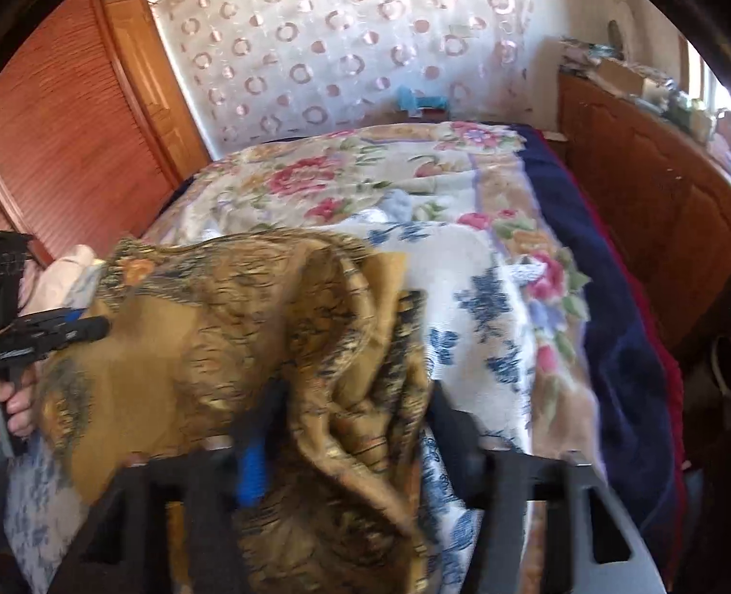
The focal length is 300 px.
Query: I need to know which of point (347, 109) and point (467, 74) is farther from the camera.
(1) point (347, 109) (2) point (467, 74)
Result: (1)
Query: How far from the camera would you say point (565, 434) is?
(1) 33.4 cm (2) 52.7 cm
Result: (1)
Query: As seen in the photo, which lies farther from the camera: point (152, 172) or point (549, 88)?
(1) point (152, 172) (2) point (549, 88)
Result: (2)
Query: Depth reading at point (464, 164)?
(1) 80.6 cm (2) 47.6 cm
Result: (1)
Query: So how far away from us is point (484, 192) in this picture?
(1) 130.6 cm (2) 70.2 cm
Result: (2)
